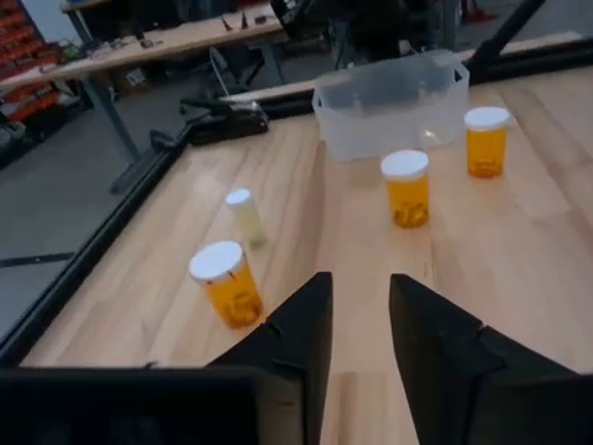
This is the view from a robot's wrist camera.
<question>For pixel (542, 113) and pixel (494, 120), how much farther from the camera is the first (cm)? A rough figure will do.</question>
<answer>about 11 centimetres</answer>
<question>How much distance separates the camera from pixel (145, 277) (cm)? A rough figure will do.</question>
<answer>about 44 centimetres</answer>
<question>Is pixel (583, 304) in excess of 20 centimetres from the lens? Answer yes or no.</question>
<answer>yes</answer>
